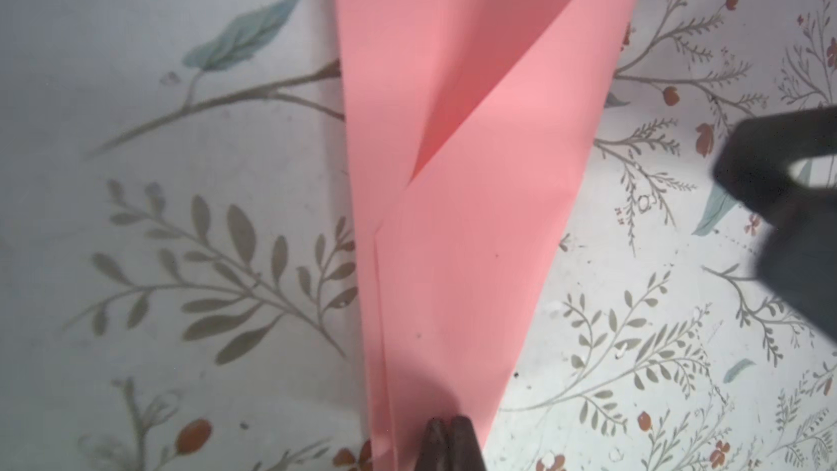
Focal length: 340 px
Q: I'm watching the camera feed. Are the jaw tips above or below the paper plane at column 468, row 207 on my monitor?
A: below
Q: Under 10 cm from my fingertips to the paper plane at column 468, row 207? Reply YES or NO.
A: YES
